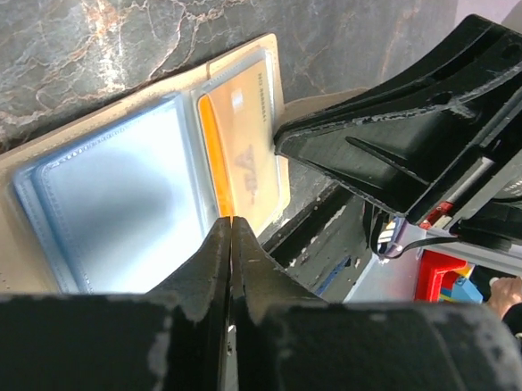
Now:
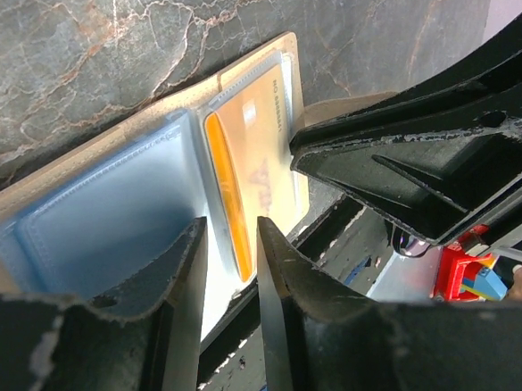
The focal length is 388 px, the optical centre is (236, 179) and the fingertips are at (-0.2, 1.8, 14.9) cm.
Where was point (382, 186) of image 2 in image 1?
[355, 166]
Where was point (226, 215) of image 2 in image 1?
[215, 191]
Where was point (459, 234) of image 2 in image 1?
[428, 211]
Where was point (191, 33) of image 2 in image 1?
[183, 26]
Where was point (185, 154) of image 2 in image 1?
[177, 133]
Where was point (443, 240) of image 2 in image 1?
[410, 214]
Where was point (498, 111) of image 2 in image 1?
[445, 92]
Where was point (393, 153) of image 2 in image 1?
[364, 135]
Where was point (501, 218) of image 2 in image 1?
[462, 194]
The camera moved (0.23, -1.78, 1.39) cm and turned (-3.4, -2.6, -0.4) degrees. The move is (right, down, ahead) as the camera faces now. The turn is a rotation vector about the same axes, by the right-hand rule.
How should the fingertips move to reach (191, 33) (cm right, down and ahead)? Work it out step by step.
In image 1: (183, 26)
Lens distortion: small
Corrected for the turn = (183, 26) rotated by (3.4, 2.6, 0.4) degrees = (201, -1)
Disparity in y = -1 - 33 = -34 px
Pixels from centre = -1 - 179 = -180 px
Depth = (focal length × move down - pixels from centre × move ahead) / disparity = (388 × (-1.78) - (-180) × 1.39) / (-34) = (-690.64 - (-250.2)) / (-34) = -440.44 / (-34) = 13.0 cm
Right of the camera = (x - centre x) × depth / focal length = (191 - 236) × 13.0 / 388 = -1.5 cm
Down from the camera = (y - centre y) × depth / focal length = (33 - 179) × 13.0 / 388 = -4.9 cm
From the fingertips = (right, down, depth) - fingertips = (-1.5, -4.9, 13.0) - (-0.2, 1.8, 14.9) = (-1.3, -6.7, -1.9) cm
Would closing now pinch that exact spot? no
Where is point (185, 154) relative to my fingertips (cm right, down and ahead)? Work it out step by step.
In image 1: (177, 133)
Lens distortion: small
Corrected for the turn = (177, 133) rotated by (3.4, 2.6, 0.4) degrees = (195, 109)
Disparity in y = 109 - 154 = -45 px
Pixels from centre = 109 - 179 = -70 px
Depth = (focal length × move down - pixels from centre × move ahead) / disparity = (388 × (-1.78) - (-70) × 1.39) / (-45) = (-690.64 - (-97.3)) / (-45) = -593.34 / (-45) = 13.2 cm
Right of the camera = (x - centre x) × depth / focal length = (185 - 236) × 13.2 / 388 = -1.7 cm
Down from the camera = (y - centre y) × depth / focal length = (154 - 179) × 13.2 / 388 = -0.9 cm
From the fingertips = (right, down, depth) - fingertips = (-1.7, -0.9, 13.2) - (-0.2, 1.8, 14.9) = (-1.5, -2.7, -1.7) cm
Would closing now pinch that exact spot? no
